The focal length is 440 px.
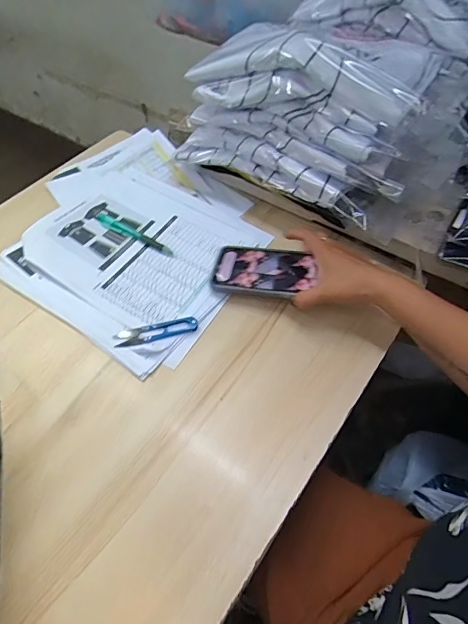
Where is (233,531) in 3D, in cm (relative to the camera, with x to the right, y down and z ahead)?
(-0.1, 21.6, 43.1)

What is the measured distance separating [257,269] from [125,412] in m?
0.246

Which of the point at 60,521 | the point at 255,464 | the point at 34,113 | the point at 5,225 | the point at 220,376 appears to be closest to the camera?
the point at 60,521

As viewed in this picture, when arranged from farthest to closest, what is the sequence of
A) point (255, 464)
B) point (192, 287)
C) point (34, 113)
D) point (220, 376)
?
point (34, 113) > point (192, 287) > point (220, 376) > point (255, 464)

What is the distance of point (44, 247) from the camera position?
23.86 inches

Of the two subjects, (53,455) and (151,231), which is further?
(151,231)

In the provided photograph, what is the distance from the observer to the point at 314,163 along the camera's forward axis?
0.561 metres

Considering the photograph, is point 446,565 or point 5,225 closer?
point 446,565

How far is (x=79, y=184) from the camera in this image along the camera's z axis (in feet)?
2.327

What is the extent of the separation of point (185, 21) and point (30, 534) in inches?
32.06

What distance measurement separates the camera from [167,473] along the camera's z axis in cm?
45.5

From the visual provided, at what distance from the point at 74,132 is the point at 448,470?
2.136 metres

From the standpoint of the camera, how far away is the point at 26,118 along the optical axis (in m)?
2.342

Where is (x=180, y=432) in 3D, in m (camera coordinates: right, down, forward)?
(-0.058, 0.132, 0.481)

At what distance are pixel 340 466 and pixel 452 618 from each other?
0.949m

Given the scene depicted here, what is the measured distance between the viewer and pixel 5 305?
0.570 meters

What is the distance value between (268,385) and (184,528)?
7.08 inches

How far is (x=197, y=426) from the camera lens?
0.485 metres

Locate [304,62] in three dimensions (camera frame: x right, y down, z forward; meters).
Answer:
(0.082, -0.288, 0.506)

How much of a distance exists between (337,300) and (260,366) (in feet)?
0.403

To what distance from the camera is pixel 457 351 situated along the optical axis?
452 mm

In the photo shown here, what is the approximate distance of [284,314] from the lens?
57.6 centimetres

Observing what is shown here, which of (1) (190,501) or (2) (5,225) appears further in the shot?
(2) (5,225)
